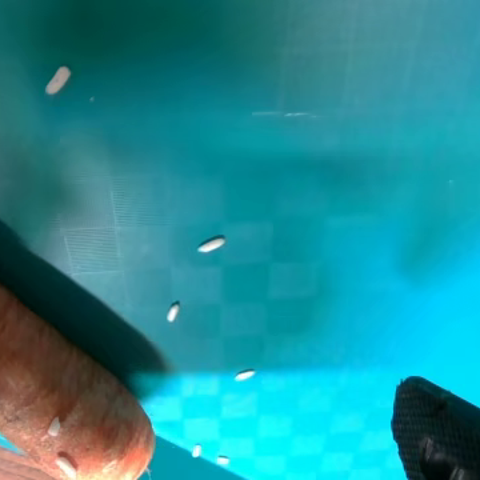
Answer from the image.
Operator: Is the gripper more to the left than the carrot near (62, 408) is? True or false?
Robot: False.
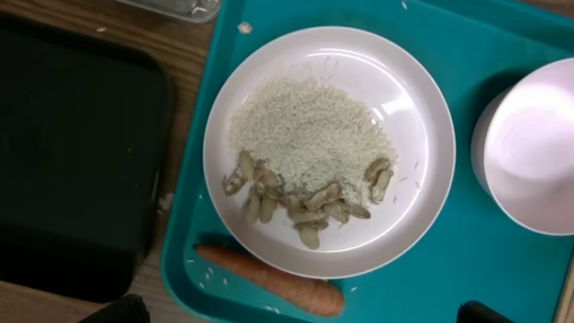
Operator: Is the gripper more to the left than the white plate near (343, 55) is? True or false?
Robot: True.
